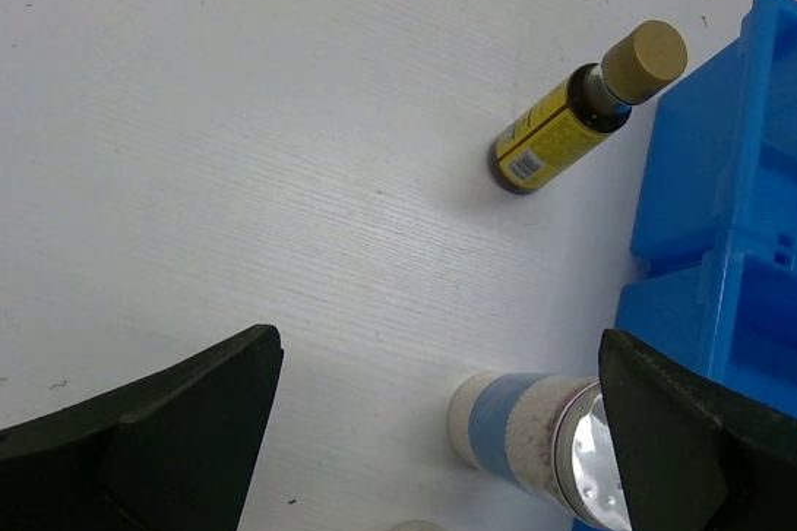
Prompt: The gripper must shift which way to line up with the gold cap at column 645, row 62, left or right?
Response: Right.

Prompt: The gripper must shift which way to line up with the silver-lidded jar at column 563, row 432, left or right?
Response: Right.

Prompt: How far ahead along the tool axis is the silver-lidded jar at column 563, row 432 from the TCP, in cm?
Response: 1.0 centimetres.

Prompt: In the direction the gripper is pointing, how far off is the gold cap at column 645, row 62, in cm?
Response: 14.2 centimetres.

